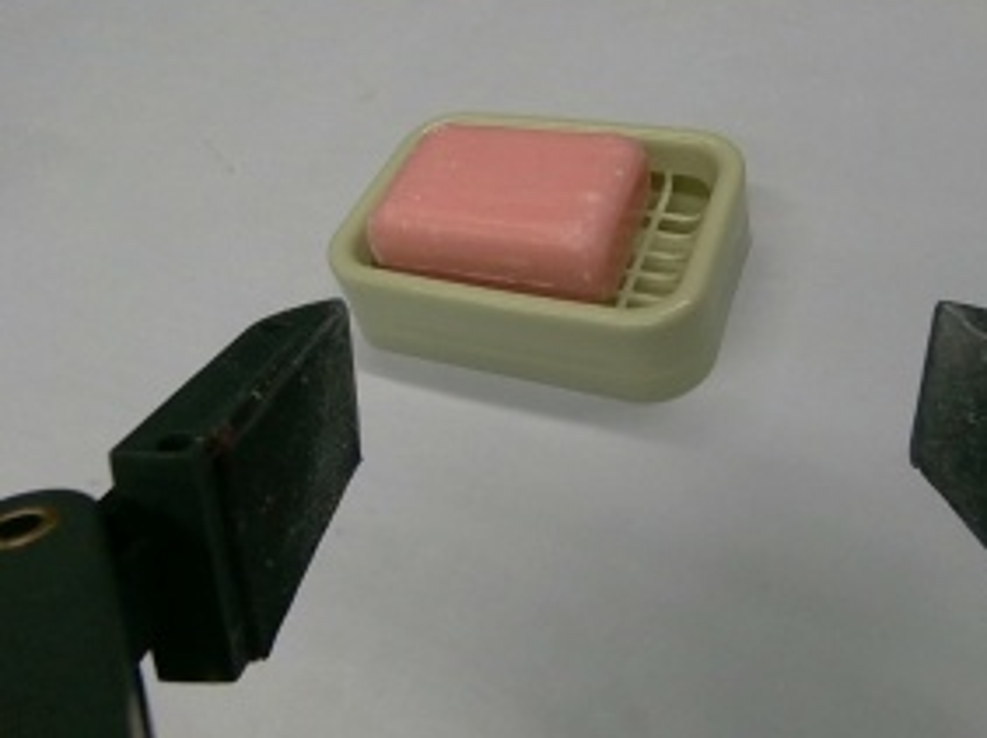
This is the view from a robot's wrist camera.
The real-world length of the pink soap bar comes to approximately seventy-eight millimetres.
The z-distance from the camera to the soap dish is two hundred five millimetres.
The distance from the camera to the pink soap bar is two hundred nineteen millimetres.
